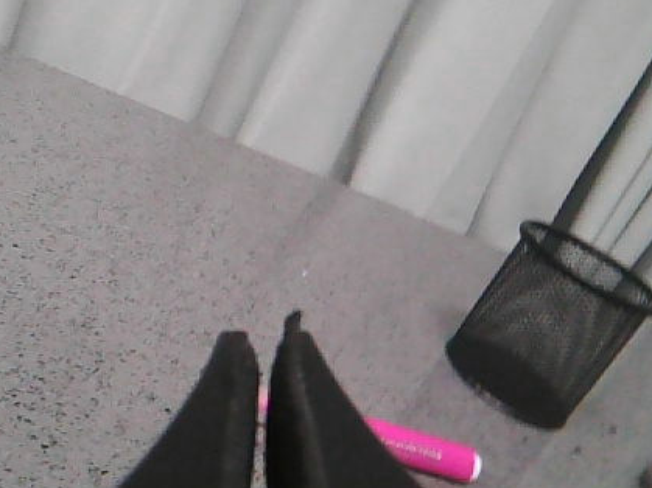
Input: For the log: distance between the point at (x=266, y=76) and the point at (x=556, y=288), in mm?
Output: about 310 millimetres
Input: If I'm looking through this camera, how far away is the point at (x=11, y=240), in mm?
Output: about 365 millimetres
Input: Guess how far the point at (x=266, y=76) is from the lens. Answer in mm.
Output: about 634 millimetres
Input: Give the depth of the point at (x=73, y=296) relative to the camera. Answer in mm.
Output: about 353 millimetres
Input: Depth of the point at (x=161, y=81) from the viewer, in mm?
Output: about 602 millimetres
Input: camera to the point at (x=602, y=226) distance pls
Answer in mm.
Output: about 783 millimetres
Input: How long would a straight line from the point at (x=55, y=446) to the point at (x=602, y=226) be, in mm?
Output: about 632 millimetres
